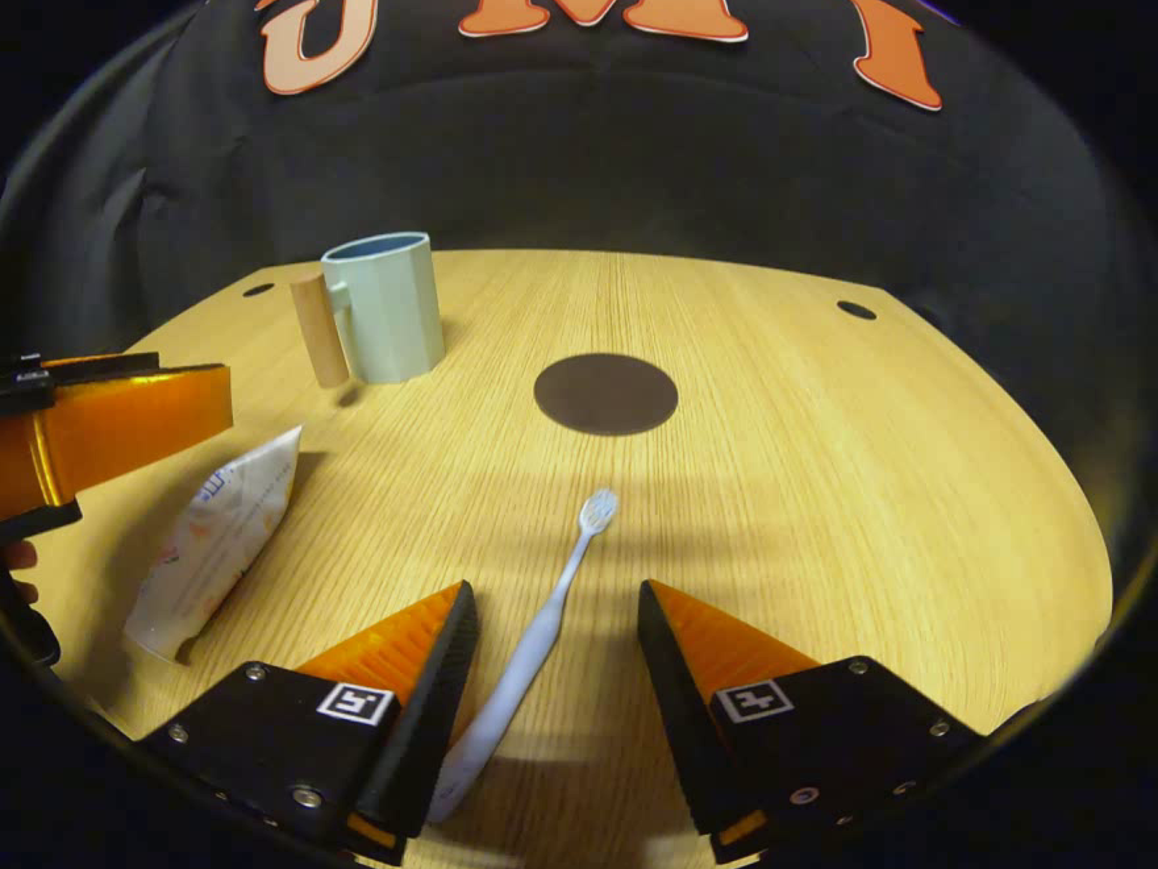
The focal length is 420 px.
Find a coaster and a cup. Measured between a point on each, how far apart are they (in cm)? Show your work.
Coaster: pixel (607, 393), depth ≈ 25.0 cm
Cup: pixel (387, 308), depth ≈ 23.2 cm
Gap in the image plane ≈ 14.4 cm
Depth gap = 25.0 - 23.2 = 1.8 cm
Straight-line distance = √(gap in the image plane² + depth gap²) = √(14.4² + 1.8²) = 14.5 cm
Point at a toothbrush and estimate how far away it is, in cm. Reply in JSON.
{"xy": [534, 643], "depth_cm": 12.4}
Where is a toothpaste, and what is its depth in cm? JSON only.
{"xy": [212, 543], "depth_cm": 12.3}
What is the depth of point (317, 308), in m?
0.199
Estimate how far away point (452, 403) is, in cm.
24.7
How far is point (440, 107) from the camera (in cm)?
39.0
